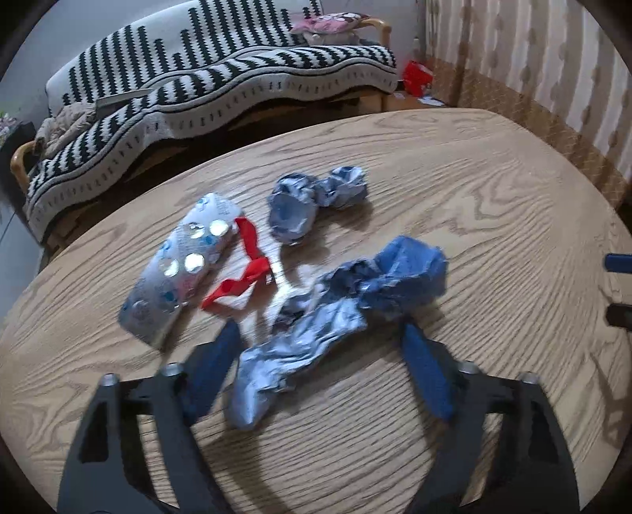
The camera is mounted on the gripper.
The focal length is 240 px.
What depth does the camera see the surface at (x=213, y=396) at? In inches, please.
3.1in.
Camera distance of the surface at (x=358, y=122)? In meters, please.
0.273m or so.
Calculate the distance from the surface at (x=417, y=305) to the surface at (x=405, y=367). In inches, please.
Roughly 1.3in in a straight line.
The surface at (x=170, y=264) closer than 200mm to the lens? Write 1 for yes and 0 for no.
1
